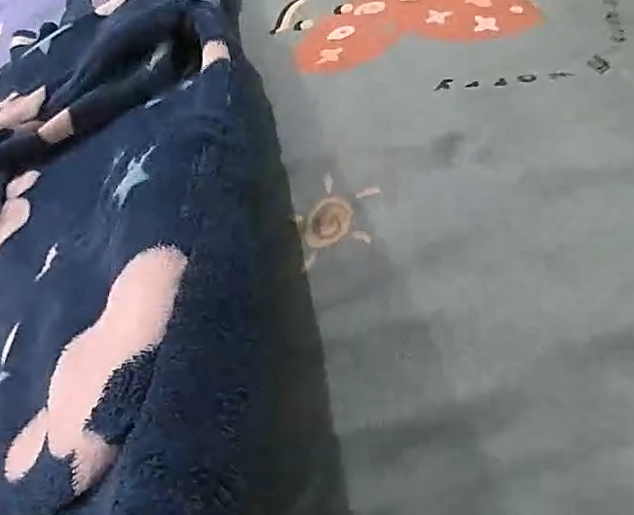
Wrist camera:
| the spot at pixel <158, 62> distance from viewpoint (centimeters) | 33.8 |
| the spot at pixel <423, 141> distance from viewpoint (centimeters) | 25.9 |
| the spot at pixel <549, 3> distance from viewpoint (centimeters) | 32.4 |
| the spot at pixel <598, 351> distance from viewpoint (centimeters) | 17.3 |
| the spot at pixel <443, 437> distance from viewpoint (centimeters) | 17.1 |
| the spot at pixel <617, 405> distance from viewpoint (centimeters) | 16.1 |
